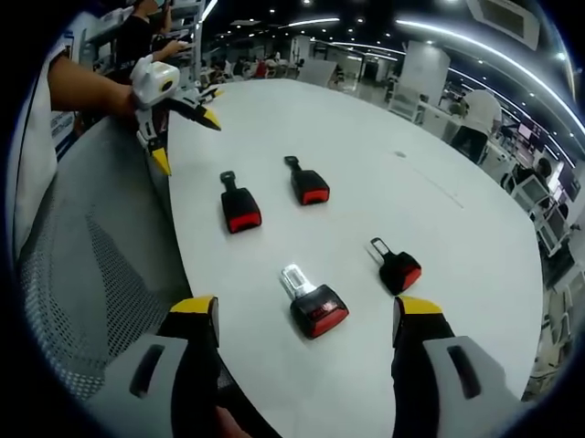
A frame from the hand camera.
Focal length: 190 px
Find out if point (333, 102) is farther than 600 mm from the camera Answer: yes
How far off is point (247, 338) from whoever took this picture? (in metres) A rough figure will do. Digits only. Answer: 0.18
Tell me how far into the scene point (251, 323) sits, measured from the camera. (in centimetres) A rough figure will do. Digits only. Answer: 19
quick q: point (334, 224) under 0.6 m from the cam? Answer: yes
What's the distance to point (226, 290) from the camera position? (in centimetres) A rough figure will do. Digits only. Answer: 21
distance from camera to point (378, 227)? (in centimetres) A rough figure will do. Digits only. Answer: 32
